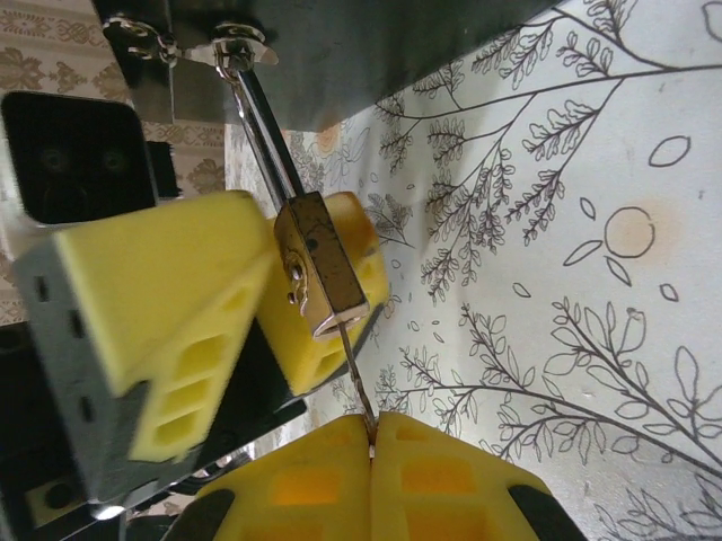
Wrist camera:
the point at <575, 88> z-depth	8.3 cm
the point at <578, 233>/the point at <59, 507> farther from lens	The point at <59, 507>
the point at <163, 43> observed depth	9.7 cm
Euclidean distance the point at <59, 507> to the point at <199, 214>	8.9 cm
